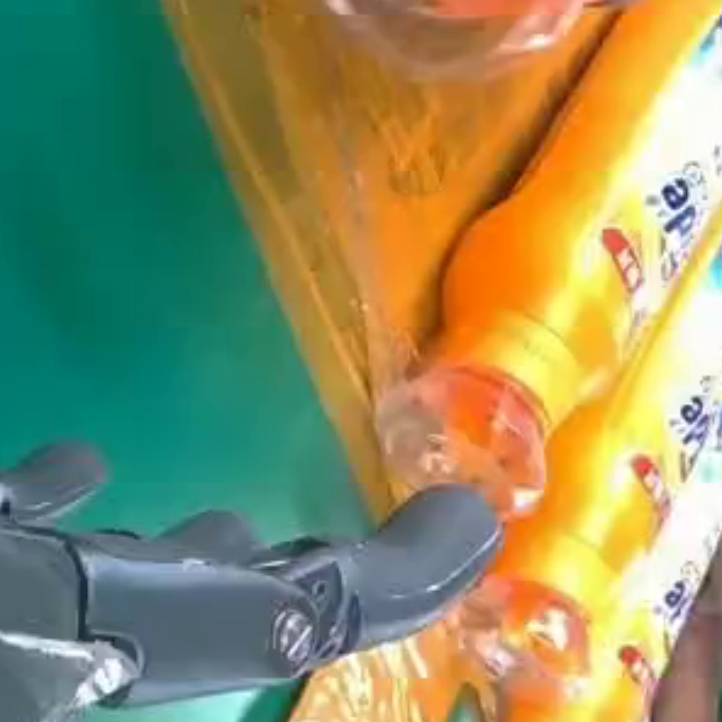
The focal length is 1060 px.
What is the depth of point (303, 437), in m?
0.39
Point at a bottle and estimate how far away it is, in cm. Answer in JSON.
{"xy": [564, 267], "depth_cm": 41.5}
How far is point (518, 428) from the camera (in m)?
0.39
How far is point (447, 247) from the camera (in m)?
0.44
